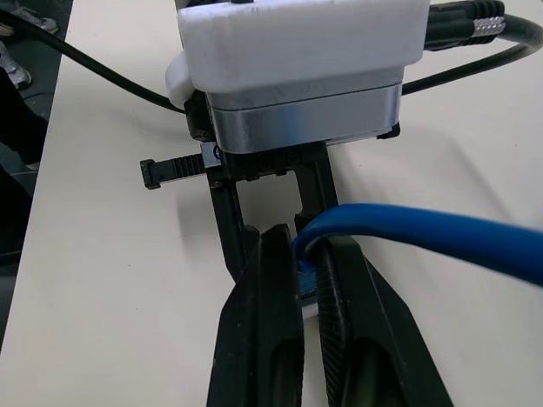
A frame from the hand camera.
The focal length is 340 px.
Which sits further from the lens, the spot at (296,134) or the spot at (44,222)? spot at (44,222)
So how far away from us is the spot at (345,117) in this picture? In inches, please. 3.4
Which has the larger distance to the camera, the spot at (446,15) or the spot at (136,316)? spot at (136,316)
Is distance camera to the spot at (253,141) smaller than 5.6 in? Yep.
